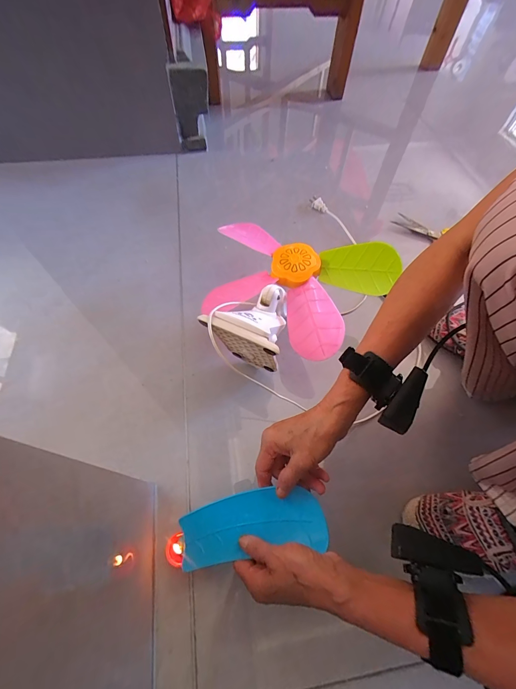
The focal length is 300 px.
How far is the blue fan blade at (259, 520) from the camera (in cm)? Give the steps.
Endpoints: (182, 536), (324, 515)
Real size ~ 16.0 cm
Size in pixels = sqrt((324 - 182)**2 + (536 - 515)**2) = 144 px
Distance = focal length * real size / size in pixels = 300 * 16.0 / 144 = 33.3 cm
